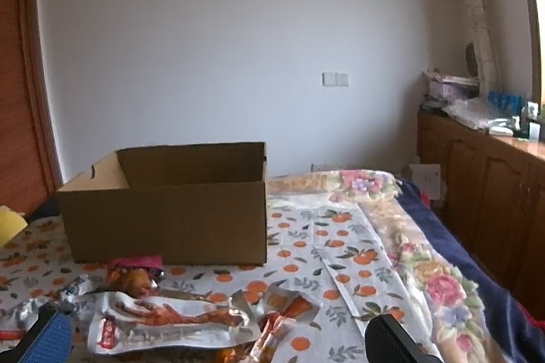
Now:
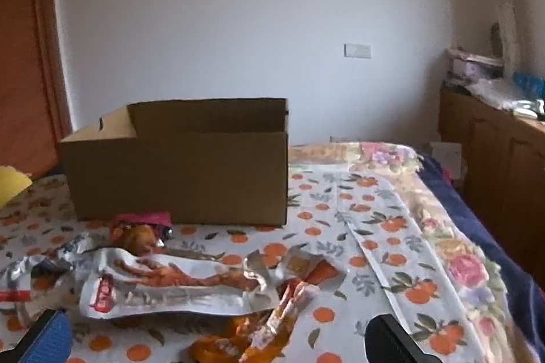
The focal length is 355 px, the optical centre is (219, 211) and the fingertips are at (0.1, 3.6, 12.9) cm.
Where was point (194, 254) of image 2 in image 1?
[184, 294]
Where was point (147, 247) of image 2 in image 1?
[142, 289]
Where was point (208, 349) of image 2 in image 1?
out of view
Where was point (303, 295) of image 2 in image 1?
[282, 327]
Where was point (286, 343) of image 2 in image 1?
out of view
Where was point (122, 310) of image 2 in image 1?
[125, 347]
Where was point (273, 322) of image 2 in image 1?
[256, 352]
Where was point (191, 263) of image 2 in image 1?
[183, 303]
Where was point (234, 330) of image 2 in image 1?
[222, 360]
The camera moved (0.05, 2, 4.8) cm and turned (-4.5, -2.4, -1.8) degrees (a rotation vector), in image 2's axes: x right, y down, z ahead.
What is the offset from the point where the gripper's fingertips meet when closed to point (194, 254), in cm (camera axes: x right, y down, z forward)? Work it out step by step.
Same point in image 1: (184, 294)
Lens distortion: too large to triangulate
Depth ~ 37.1 cm
Right of the camera = (x - centre x) * depth / focal length = (194 - 219) * 37.1 / 355 = -2.6 cm
Down from the camera = (y - centre y) * depth / focal length = (254 - 211) * 37.1 / 355 = 4.5 cm
Offset = (right, down, depth) - fingertips = (-2.6, 4.5, 37.1) - (0.1, 3.6, 12.9) = (-2.7, 0.9, 24.2) cm
Between the fingers? no
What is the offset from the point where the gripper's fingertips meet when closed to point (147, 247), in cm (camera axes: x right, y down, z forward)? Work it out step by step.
Same point in image 1: (142, 289)
Lens distortion: too large to triangulate
Depth ~ 35.2 cm
Right of the camera ~ -7.3 cm
Down from the camera ~ 3.7 cm
Offset = (right, down, depth) - fingertips = (-7.3, 3.7, 35.2) - (0.1, 3.6, 12.9) = (-7.4, 0.1, 22.3) cm
Between the fingers? no
